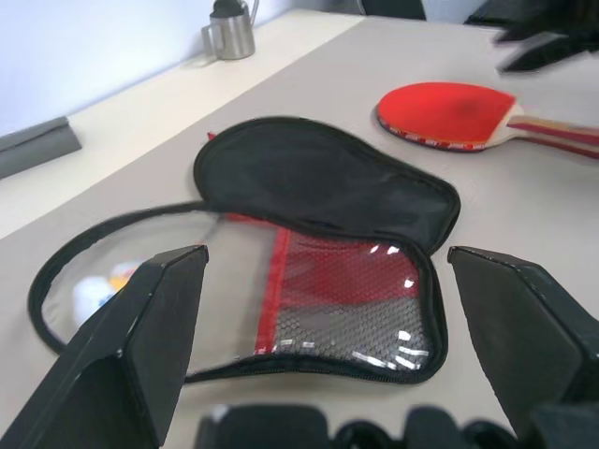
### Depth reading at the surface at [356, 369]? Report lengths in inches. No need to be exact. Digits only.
9

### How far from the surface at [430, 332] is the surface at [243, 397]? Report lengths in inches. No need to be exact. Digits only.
5

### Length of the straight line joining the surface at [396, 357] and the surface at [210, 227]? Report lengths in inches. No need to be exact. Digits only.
8

